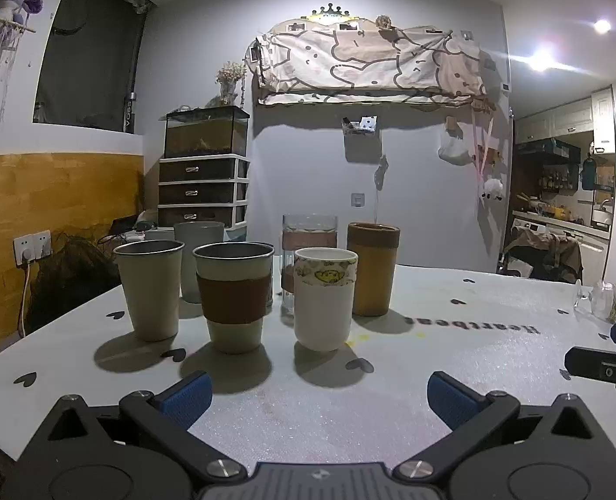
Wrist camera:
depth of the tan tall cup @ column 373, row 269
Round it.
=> 43 centimetres.
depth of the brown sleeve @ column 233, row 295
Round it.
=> 30 centimetres.
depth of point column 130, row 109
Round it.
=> 136 centimetres.
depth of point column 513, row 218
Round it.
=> 299 centimetres.
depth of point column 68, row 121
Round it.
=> 97 centimetres.
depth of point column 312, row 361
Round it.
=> 32 centimetres.
